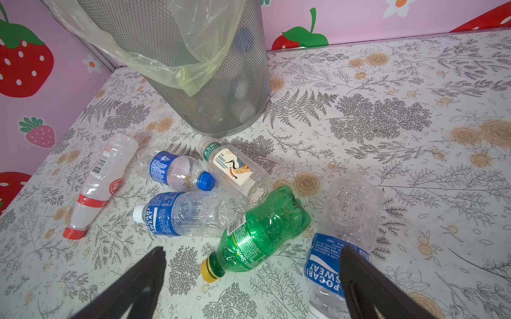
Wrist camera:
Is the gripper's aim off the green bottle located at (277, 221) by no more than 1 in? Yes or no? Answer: No.
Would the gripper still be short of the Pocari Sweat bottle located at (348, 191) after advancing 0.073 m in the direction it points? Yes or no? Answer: Yes.
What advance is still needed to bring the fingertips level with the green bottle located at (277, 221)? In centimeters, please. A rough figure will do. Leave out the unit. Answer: 10
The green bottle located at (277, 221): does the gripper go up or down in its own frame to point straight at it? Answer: down
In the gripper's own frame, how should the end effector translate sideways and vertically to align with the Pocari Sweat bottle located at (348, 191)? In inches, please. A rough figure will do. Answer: right by 6 and down by 3
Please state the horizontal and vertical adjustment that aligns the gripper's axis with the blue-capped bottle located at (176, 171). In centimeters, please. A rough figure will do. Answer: left by 13 and down by 7
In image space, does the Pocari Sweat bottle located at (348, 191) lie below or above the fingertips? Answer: Above.
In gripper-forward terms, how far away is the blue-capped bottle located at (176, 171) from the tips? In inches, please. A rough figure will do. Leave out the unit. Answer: 8
